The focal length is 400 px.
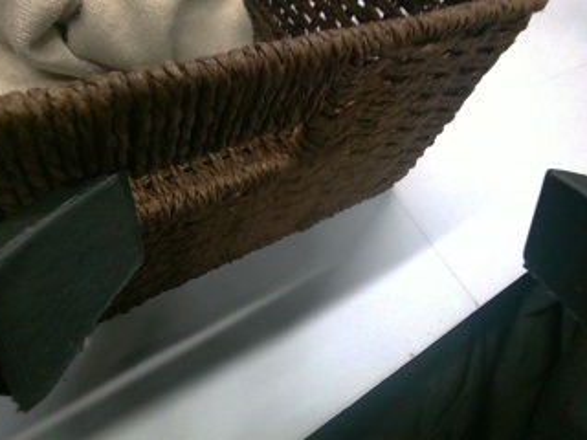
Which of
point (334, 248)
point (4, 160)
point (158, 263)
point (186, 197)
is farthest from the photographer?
point (334, 248)

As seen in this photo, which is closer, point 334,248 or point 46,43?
point 46,43

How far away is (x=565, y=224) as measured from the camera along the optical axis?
0.08m

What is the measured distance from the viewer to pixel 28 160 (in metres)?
0.07

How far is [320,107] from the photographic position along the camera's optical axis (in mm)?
109

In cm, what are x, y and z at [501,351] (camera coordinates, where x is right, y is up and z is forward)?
(10.7, -6.8, 20.1)

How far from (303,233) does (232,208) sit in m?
0.07

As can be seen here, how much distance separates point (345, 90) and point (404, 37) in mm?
20

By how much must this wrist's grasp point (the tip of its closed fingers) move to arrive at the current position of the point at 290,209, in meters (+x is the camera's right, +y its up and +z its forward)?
(-0.008, 0.000, 0.062)

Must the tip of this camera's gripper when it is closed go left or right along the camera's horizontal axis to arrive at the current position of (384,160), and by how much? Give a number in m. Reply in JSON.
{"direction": "right", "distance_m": 0.034}

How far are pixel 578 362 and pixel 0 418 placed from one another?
10.45 inches

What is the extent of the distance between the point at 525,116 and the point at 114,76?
30.9cm

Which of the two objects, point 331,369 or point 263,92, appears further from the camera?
point 331,369

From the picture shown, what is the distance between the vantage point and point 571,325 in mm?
219

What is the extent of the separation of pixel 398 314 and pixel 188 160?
0.14 m

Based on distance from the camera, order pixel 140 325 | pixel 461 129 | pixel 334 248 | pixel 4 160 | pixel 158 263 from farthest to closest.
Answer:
pixel 461 129 → pixel 334 248 → pixel 140 325 → pixel 158 263 → pixel 4 160

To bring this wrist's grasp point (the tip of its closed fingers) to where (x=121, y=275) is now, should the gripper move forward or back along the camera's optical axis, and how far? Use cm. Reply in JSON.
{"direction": "back", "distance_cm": 2.9}

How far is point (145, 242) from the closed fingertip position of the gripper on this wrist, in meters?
0.06

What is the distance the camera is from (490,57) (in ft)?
0.48

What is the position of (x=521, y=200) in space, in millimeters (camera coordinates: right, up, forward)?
(146, 12, 250)

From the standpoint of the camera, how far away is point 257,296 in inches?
7.17

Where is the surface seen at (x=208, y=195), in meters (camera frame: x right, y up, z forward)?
(-0.026, 0.008, 0.123)

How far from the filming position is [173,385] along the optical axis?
157 mm

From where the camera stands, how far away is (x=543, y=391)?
204mm

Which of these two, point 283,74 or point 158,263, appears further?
point 158,263

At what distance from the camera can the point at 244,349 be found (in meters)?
0.17
